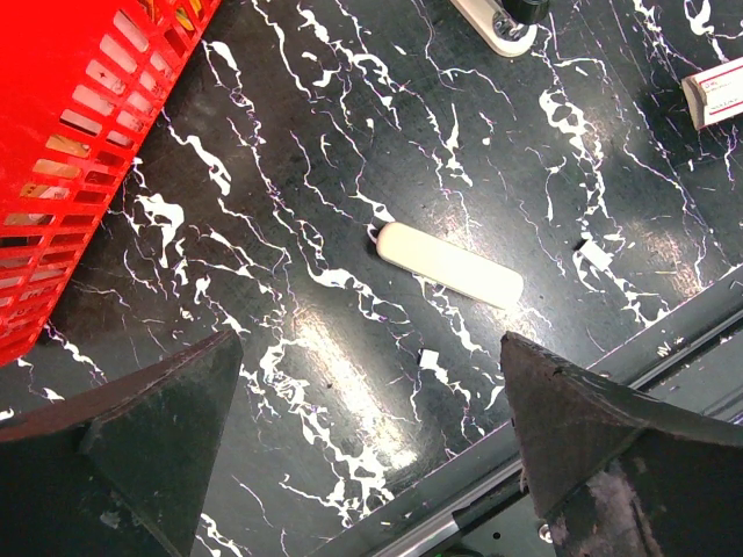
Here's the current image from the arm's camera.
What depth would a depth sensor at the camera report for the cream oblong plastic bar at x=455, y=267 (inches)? around 12.1 inches
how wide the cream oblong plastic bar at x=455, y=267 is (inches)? around 1.1 inches
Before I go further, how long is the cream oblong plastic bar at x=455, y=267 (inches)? around 4.1 inches
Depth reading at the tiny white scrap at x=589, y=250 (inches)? around 13.8 inches
